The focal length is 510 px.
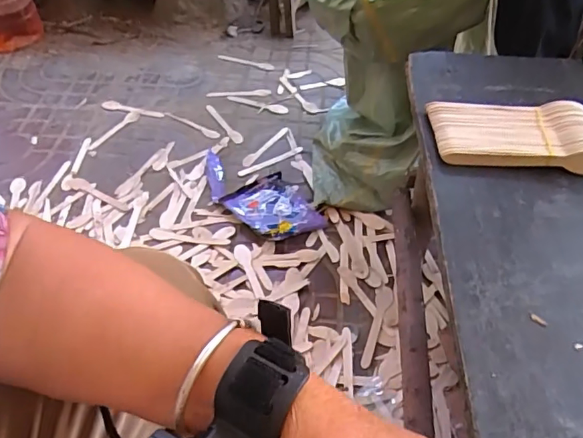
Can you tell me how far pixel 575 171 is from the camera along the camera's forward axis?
0.472 metres

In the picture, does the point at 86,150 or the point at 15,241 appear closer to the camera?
the point at 15,241

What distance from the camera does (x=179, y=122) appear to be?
119.5 cm

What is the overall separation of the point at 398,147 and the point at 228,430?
74.2 centimetres

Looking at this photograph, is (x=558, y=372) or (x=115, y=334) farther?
(x=558, y=372)

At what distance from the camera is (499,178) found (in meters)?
0.473

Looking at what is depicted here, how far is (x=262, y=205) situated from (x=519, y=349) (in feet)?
2.282

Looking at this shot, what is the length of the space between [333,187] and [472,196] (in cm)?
58.5

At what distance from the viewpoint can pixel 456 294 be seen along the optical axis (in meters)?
0.384

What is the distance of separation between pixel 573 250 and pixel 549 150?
0.111 m

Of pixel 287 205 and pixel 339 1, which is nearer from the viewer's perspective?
pixel 339 1

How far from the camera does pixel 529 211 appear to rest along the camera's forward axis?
44.3cm

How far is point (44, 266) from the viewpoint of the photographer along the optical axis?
289mm

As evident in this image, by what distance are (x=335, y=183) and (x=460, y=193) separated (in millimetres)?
587

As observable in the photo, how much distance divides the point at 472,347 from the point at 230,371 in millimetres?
195

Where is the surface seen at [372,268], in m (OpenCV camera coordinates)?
(0.146, 0.090, 0.917)

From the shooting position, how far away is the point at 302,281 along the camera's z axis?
90.5cm

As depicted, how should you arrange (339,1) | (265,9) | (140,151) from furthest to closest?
(265,9), (140,151), (339,1)

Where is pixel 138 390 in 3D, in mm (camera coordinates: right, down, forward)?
(-81, 90, 271)

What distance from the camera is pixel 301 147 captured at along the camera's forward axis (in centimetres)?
112.6

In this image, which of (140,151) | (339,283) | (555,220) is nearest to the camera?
(555,220)

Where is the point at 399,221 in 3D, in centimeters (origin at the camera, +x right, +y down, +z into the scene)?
(17.2, 0.4, 80.1)

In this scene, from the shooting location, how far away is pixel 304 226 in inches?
38.41
